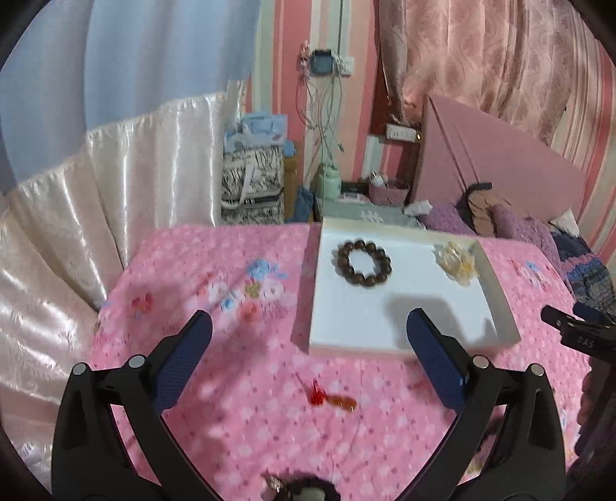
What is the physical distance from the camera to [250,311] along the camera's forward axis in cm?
30.0

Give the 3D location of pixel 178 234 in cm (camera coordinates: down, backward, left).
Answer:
(-2.1, -41.0, 24.8)

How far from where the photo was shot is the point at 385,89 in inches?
33.16

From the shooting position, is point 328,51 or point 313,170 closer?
point 328,51

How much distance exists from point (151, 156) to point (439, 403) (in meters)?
0.583

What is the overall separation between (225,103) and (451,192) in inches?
41.94

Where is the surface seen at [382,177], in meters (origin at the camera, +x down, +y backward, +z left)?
(-0.325, -1.073, -0.362)

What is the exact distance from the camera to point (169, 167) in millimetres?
430

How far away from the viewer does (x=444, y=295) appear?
33.7 cm

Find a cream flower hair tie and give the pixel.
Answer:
(457,263)

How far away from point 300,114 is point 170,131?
0.691m

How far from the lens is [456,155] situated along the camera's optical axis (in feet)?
2.985

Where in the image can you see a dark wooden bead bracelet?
[364, 263]

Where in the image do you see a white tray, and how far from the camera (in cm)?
(497,301), 30.7 cm

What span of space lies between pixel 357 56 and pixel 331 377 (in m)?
1.086

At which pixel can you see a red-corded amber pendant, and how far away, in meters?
(333, 400), 0.224 meters

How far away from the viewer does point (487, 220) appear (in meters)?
0.894

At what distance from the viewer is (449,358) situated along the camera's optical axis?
6.7cm

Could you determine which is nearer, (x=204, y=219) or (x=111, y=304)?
(x=111, y=304)

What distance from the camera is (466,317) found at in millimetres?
304

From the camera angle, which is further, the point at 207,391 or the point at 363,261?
the point at 363,261
